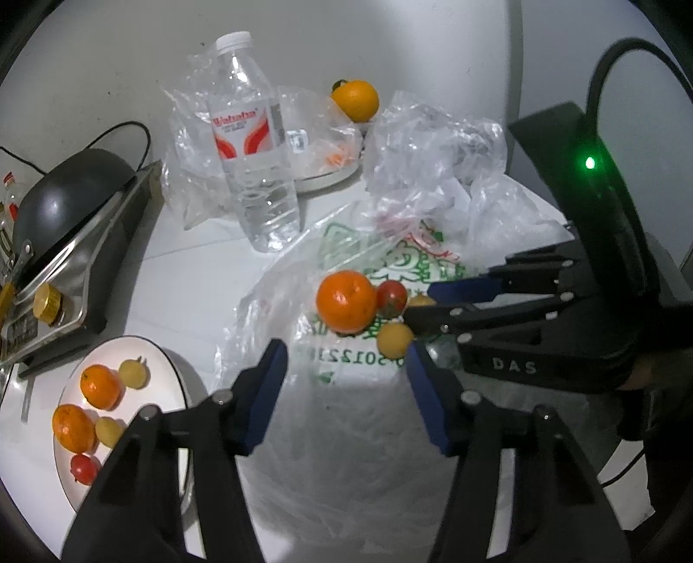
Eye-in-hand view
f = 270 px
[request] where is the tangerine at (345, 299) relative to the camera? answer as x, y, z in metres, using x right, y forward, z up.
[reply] (0.001, 0.176, -0.013)
